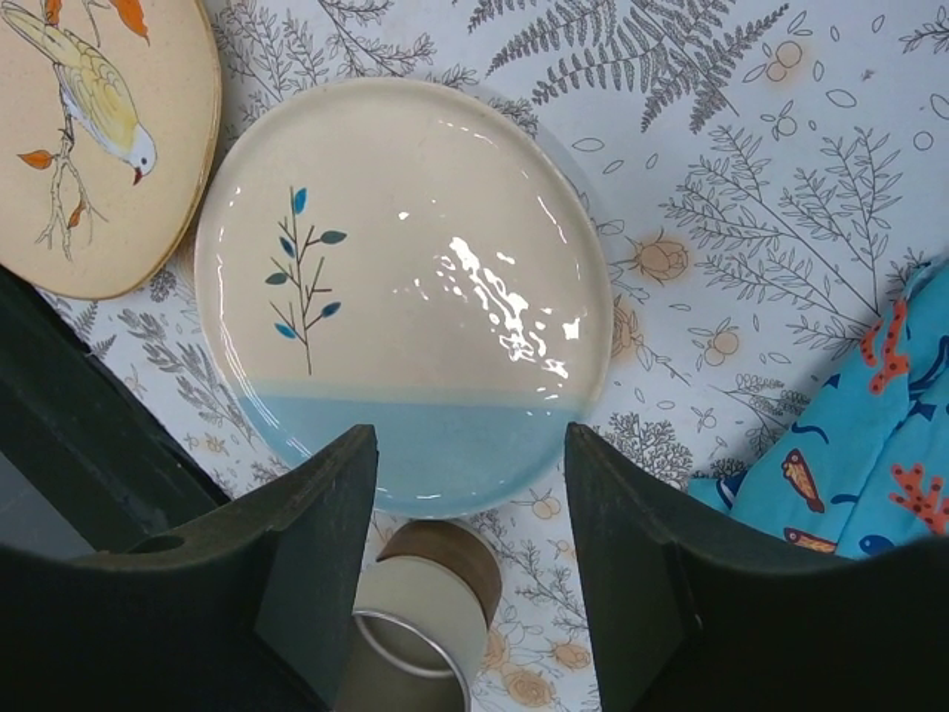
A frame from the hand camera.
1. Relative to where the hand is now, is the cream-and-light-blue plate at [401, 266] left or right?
left
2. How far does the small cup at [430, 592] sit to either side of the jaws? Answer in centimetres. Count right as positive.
-1.8
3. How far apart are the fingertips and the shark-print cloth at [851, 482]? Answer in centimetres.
15.0
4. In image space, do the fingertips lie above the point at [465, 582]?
yes
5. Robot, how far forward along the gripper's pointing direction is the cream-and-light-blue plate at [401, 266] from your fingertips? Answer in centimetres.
12.6
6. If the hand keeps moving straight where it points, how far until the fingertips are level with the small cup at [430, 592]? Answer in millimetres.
6
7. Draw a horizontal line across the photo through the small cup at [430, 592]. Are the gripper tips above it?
yes
